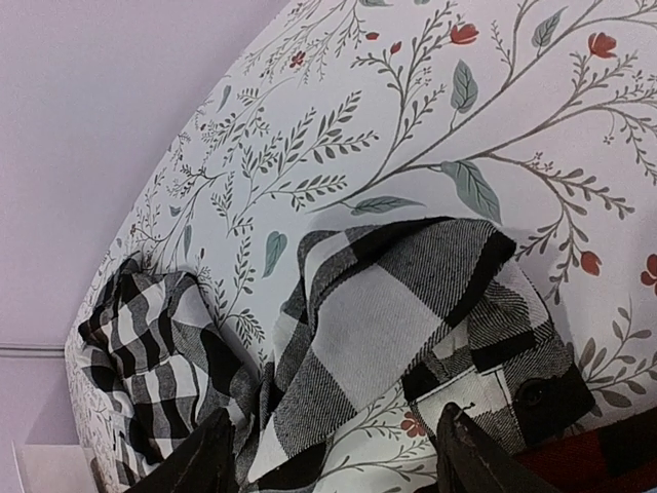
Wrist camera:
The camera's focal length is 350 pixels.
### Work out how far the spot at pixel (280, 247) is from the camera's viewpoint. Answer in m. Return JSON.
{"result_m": 0.219}

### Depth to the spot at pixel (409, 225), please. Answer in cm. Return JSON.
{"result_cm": 12.7}

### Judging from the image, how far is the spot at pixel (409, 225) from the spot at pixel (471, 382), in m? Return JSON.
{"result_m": 0.065}

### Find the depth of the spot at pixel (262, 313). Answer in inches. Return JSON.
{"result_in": 8.8}

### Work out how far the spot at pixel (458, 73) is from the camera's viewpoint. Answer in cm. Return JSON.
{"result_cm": 15.7}

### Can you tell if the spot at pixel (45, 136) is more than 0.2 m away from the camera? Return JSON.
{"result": true}

